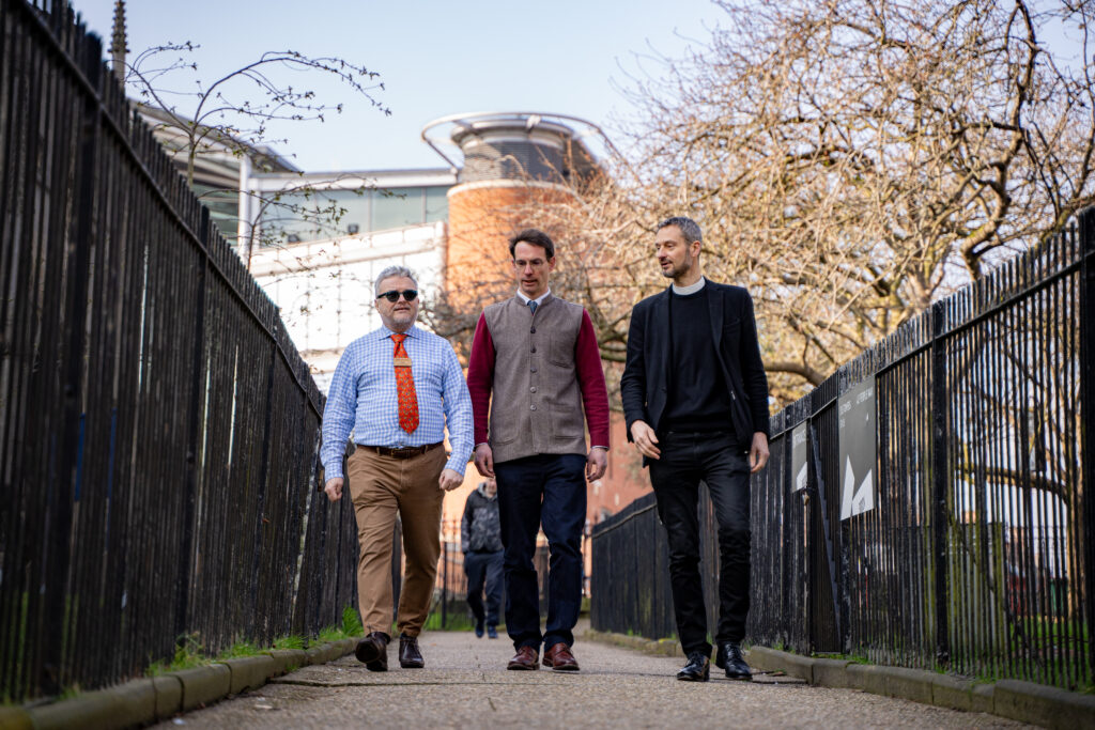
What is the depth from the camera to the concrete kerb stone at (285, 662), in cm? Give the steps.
Opposite edges: (270, 663), (310, 660)
Actual size parallel to the image plane ~ 19.5 cm
Size in the image = sqrt((310 - 270)**2 + (663 - 660)**2) = 40 px
Focal length ~ 1320 px
Depth = focal length * actual size / size in the image = 1320 * 19.5 / 40 = 643.5 cm
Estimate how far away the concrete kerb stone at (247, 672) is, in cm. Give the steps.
Opposite edges: (230, 674), (276, 666)
Actual size parallel to the image plane ~ 18.7 cm
Size in the image = sqrt((276 - 230)**2 + (674 - 666)**2) = 47 px
Depth = focal length * actual size / size in the image = 1320 * 18.7 / 47 = 525.2 cm
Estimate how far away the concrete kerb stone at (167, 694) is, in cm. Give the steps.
Opposite edges: (167, 675), (167, 718)
Actual size parallel to the image plane ~ 13.3 cm
Size in the image = 718 - 675 = 43 px
Depth = focal length * actual size / size in the image = 1320 * 13.3 / 43 = 408.3 cm
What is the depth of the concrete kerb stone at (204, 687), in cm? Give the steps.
Opposite edges: (182, 691), (230, 679)
Actual size parallel to the image plane ~ 17.2 cm
Size in the image = sqrt((230 - 182)**2 + (691 - 679)**2) = 49 px
Depth = focal length * actual size / size in the image = 1320 * 17.2 / 49 = 463.3 cm
